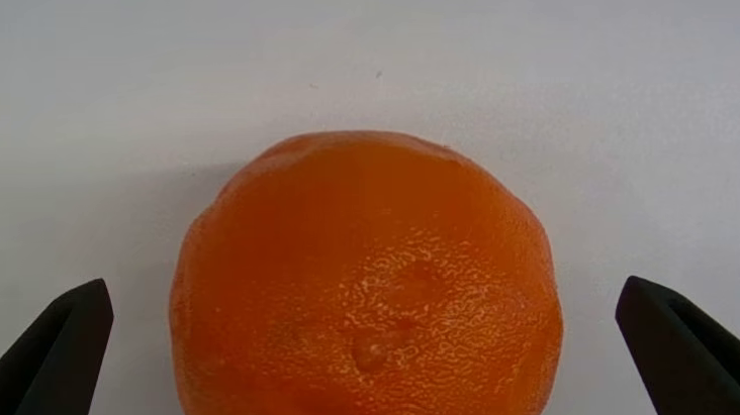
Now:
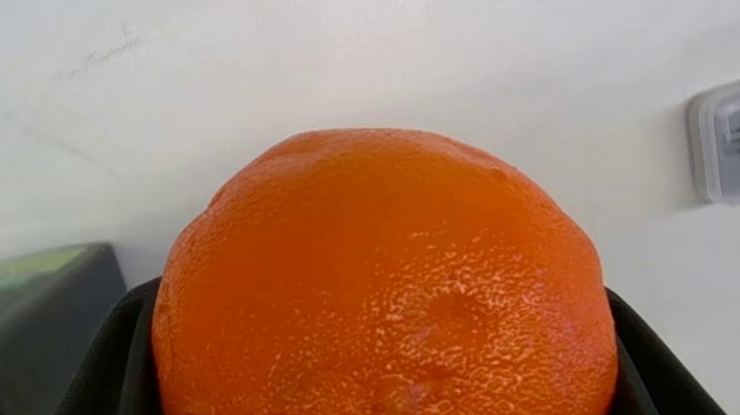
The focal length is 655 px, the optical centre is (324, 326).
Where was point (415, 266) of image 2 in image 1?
moved
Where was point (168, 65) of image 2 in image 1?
out of view
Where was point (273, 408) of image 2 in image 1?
moved
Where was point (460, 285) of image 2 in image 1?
moved
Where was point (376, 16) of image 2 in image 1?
out of view
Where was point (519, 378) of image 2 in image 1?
moved
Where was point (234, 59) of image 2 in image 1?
out of view
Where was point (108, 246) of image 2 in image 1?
out of view
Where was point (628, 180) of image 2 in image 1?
out of view
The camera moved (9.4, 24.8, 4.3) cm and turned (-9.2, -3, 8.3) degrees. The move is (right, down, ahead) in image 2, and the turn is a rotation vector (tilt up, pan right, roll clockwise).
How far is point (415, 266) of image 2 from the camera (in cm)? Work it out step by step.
Same point in image 1: it moved, so can't triangulate
Depth by eye ≈ 8.0 cm
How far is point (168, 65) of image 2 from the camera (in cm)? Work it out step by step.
Same point in image 1: out of view, so can't triangulate
Depth by eye ≈ 19.8 cm
